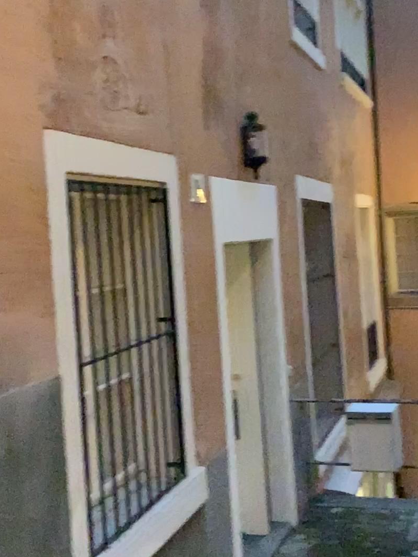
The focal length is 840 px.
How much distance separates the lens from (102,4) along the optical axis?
11.0 feet

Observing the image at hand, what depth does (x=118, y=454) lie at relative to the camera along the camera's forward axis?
11.4 ft

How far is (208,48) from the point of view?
469 cm

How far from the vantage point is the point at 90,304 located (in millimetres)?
3443

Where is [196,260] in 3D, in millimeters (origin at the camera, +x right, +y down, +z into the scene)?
(-65, -92, 4366)

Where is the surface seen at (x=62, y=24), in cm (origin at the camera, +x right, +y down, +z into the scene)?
(-54, -94, 303)

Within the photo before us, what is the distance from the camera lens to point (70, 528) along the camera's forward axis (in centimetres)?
295

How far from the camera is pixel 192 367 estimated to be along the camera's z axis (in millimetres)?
4281

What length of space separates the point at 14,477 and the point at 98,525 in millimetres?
751

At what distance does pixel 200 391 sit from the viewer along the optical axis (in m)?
4.35

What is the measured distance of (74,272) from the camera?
3.15 m

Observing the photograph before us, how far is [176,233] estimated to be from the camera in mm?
4105

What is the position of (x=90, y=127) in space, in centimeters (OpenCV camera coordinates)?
(-46, -59, 324)
